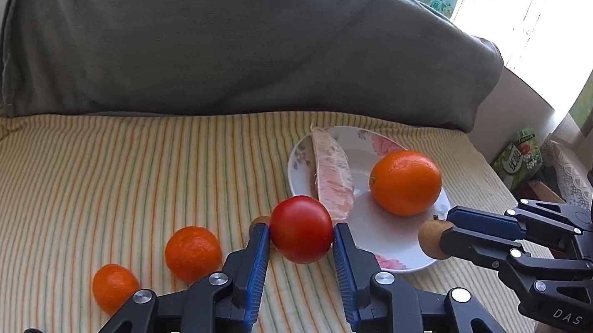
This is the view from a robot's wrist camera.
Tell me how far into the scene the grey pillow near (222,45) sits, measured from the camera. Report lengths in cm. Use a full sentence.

From the lens, the grey pillow near (222,45) is about 22.7 cm away.

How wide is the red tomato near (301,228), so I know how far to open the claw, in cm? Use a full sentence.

The true width of the red tomato near (301,228) is 2.9 cm.

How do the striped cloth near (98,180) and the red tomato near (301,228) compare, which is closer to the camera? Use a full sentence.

Of the two, the striped cloth near (98,180) and the red tomato near (301,228), the one nearest the camera is the red tomato.

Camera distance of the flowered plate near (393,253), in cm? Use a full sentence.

The depth of the flowered plate near (393,253) is 20.1 cm.

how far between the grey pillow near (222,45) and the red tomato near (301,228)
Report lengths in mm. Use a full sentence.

The grey pillow near (222,45) and the red tomato near (301,228) sit about 203 mm from each other.

